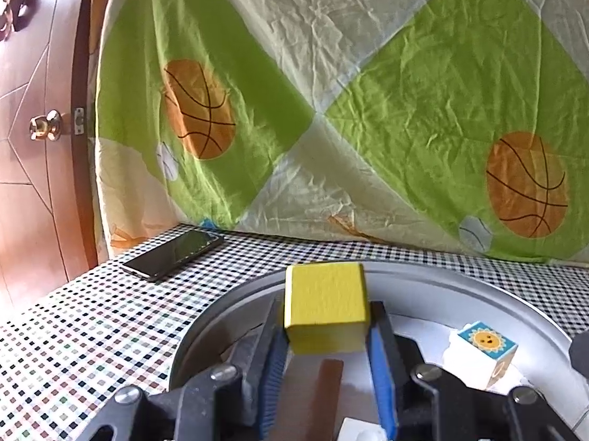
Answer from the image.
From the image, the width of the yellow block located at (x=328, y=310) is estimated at 2.8 cm.
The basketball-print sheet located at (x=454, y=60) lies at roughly 36.7 cm from the camera.
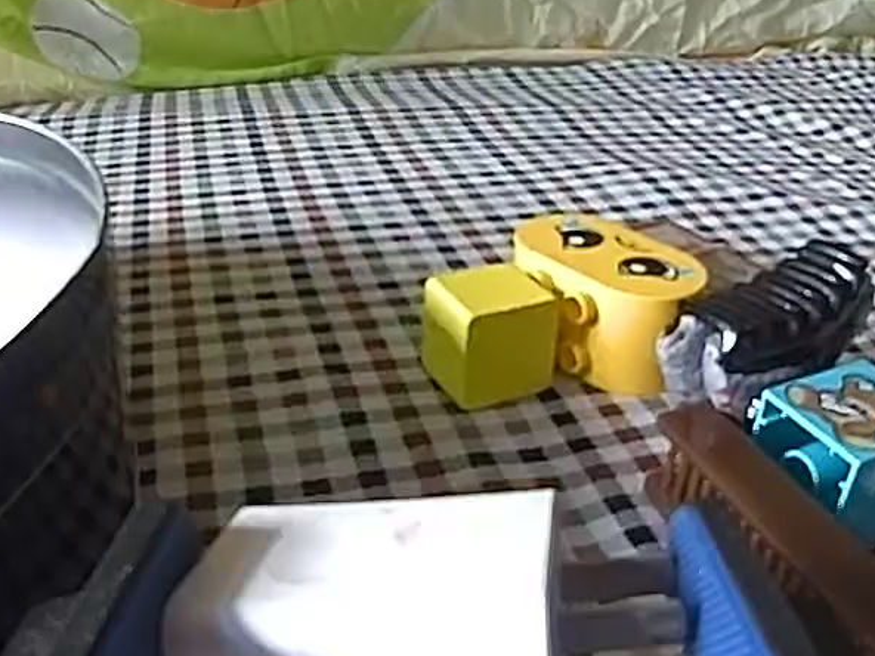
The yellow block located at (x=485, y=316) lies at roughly 23.0 cm from the camera.
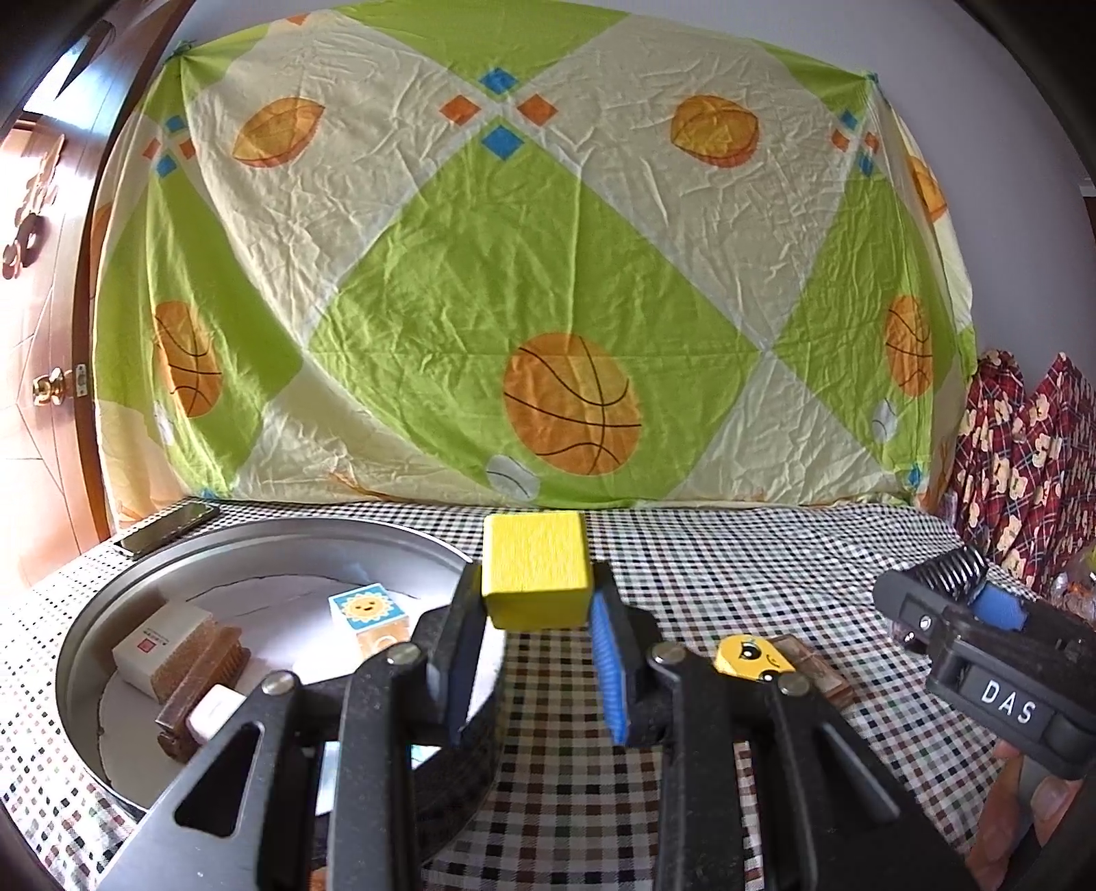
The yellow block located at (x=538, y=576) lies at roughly 10.5 cm from the camera.
